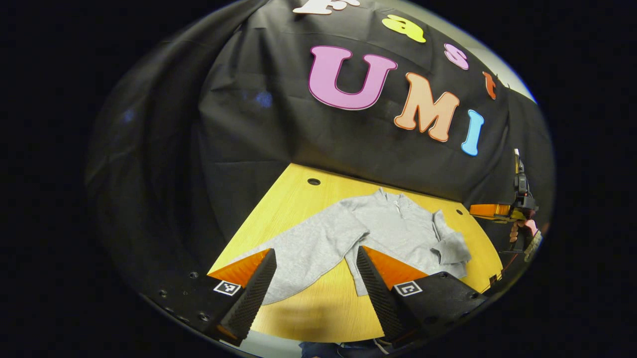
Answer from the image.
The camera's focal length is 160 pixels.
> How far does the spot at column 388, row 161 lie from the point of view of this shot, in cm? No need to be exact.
about 65 centimeters
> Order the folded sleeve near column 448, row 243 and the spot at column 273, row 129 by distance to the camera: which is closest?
the folded sleeve near column 448, row 243
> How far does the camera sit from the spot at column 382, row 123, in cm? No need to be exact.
about 56 centimeters
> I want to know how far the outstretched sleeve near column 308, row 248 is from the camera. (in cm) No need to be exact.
about 34 centimeters
